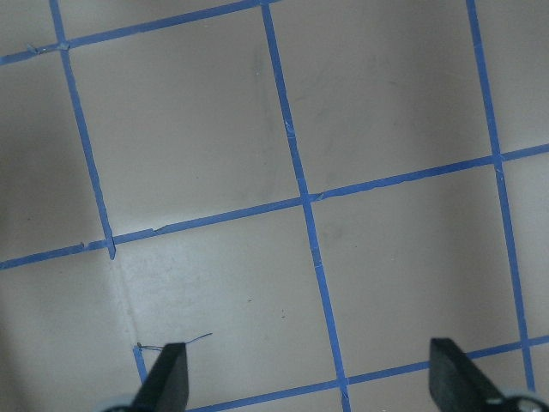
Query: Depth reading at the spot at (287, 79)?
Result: 475 mm
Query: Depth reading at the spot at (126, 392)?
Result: 512 mm
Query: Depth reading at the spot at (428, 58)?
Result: 474 mm
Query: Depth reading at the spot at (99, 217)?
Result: 490 mm
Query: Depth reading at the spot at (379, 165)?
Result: 485 mm
